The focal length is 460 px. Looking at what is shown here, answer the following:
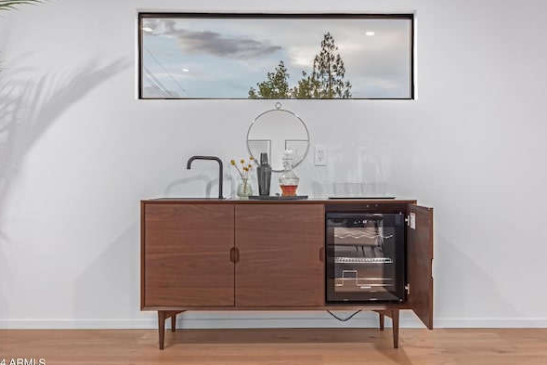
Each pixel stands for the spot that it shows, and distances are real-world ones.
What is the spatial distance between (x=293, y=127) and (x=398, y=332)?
4.33ft

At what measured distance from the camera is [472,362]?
221 centimetres

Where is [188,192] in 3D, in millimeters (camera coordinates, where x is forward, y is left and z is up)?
(2788, 512, -62)

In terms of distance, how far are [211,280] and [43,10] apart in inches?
74.8

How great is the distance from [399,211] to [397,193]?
369 millimetres

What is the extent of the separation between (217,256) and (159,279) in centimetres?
32

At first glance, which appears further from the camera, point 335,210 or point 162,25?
point 162,25

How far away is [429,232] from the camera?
2.04 m

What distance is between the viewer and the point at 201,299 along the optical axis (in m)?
2.38

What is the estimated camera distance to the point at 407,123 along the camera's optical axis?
2782 millimetres

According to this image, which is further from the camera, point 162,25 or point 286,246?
point 162,25

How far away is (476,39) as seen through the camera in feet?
9.06

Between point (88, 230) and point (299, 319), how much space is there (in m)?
1.38

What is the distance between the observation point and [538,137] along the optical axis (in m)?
2.76

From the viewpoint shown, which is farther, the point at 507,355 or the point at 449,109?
the point at 449,109

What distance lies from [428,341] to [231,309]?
1.10 metres

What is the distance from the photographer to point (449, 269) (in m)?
2.76

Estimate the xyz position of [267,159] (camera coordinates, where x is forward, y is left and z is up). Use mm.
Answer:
(2715, 33, 137)

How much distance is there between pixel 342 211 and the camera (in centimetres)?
242

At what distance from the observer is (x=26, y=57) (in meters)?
2.76

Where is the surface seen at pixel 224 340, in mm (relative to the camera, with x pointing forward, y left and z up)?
(2557, 273, -878)
